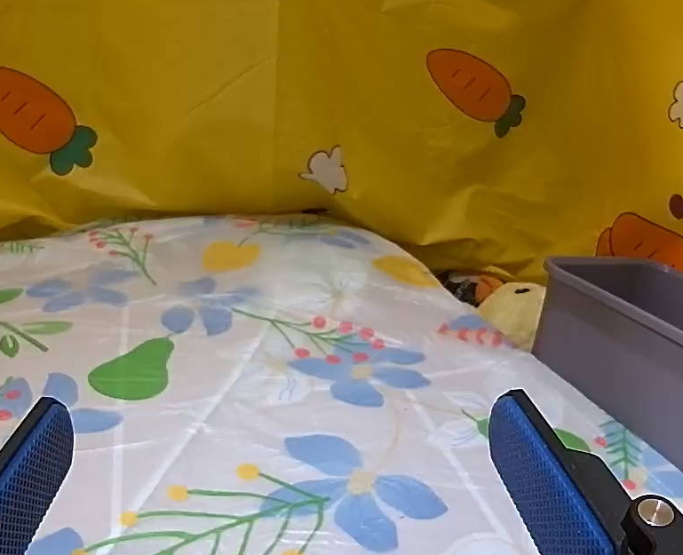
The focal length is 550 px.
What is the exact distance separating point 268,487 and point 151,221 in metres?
0.40

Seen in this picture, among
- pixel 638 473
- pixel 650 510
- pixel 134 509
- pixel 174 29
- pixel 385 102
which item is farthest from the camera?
pixel 385 102

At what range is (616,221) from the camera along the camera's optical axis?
66.9cm

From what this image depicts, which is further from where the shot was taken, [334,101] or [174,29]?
[334,101]

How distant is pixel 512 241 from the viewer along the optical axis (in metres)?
0.80

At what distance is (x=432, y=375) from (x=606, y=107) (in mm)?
505

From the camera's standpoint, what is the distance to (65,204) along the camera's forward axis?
0.58 meters

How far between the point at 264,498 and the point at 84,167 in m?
0.47

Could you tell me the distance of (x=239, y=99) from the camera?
1.729 feet

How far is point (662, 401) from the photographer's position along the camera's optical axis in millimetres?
337

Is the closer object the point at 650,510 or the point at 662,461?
the point at 650,510

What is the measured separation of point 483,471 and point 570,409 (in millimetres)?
108

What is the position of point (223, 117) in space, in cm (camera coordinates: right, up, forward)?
(-12.1, 16.6, 53.6)

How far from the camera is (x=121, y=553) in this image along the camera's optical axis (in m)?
0.23

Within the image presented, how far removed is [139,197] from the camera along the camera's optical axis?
1.949 feet

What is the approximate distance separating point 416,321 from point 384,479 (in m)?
0.20

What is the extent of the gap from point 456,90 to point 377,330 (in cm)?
38.8

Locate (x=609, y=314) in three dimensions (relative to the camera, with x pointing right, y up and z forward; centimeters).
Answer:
(20.6, -3.0, 37.7)

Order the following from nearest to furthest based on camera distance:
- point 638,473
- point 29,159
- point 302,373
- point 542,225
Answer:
point 638,473
point 302,373
point 29,159
point 542,225

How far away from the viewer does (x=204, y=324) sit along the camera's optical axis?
0.45m

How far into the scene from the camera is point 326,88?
0.56m

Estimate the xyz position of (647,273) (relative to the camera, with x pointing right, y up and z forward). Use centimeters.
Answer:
(34.5, 0.2, 53.9)
